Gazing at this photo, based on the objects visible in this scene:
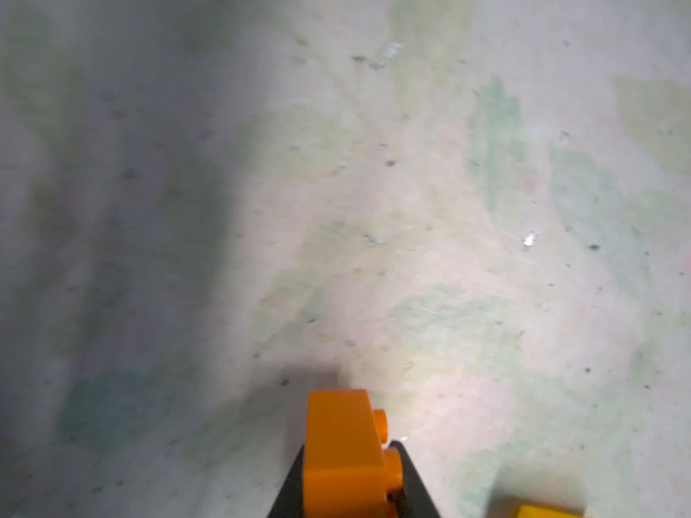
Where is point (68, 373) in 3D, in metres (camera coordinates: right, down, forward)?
(-0.104, 0.040, 0.111)

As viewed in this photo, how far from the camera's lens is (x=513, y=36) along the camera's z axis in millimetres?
101

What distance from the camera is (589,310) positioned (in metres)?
0.10

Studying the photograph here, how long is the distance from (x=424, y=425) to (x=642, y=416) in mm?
82

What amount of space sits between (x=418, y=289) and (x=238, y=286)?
0.07 meters

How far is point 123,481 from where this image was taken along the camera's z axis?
4.45 inches

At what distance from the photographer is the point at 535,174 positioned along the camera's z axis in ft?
0.34

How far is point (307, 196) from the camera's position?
0.11 metres

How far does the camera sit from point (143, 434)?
4.40 inches

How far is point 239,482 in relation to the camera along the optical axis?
111 mm

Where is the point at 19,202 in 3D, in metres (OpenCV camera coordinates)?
(-0.115, -0.019, 0.108)

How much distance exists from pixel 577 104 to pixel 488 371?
3.58 inches

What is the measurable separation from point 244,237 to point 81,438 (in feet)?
0.32

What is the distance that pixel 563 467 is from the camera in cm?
10.7

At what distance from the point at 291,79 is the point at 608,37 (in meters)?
0.10

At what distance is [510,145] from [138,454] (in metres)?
0.17

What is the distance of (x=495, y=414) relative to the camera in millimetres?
107

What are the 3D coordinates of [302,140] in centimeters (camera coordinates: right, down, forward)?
(-1.5, -3.8, 10.5)
